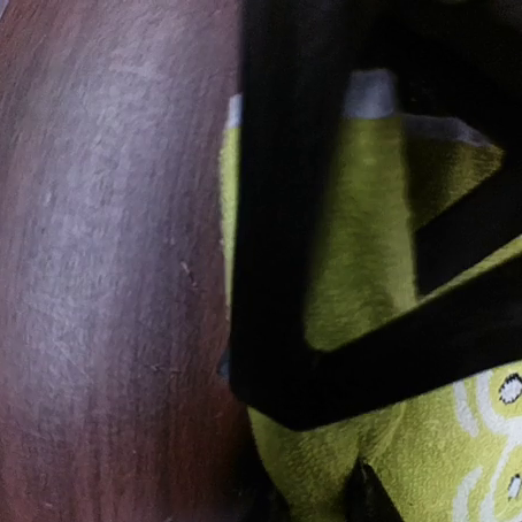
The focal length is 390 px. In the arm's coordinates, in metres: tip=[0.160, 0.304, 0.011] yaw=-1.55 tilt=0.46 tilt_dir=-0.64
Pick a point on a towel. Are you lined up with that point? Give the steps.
Towel: pixel (470, 457)
Where the gripper would land: (320, 482)
Gap right in the image ≈ 0.043 m
Gap up in the image ≈ 0.001 m
Image right, in the arm's axes = (cos(yaw), sin(yaw)) = (cos(-1.55), sin(-1.55)) = (0.021, -1.000)
Image up, in the arm's axes = (-sin(yaw), cos(yaw)) = (1.000, 0.021)
Move = gap right × image right + gap up × image up = 0.043 × (0.021, -1.000) + 0.001 × (1.000, 0.021) = (0.002, -0.043) m
Goal = tip + move = (0.160, 0.304) + (0.002, -0.043) = (0.162, 0.261) m
Distance to move = √(0.002² + (-0.043)²) = 0.043 m
Lined up (within 0.02 m)? 0.043 ≥ 0.02, so no
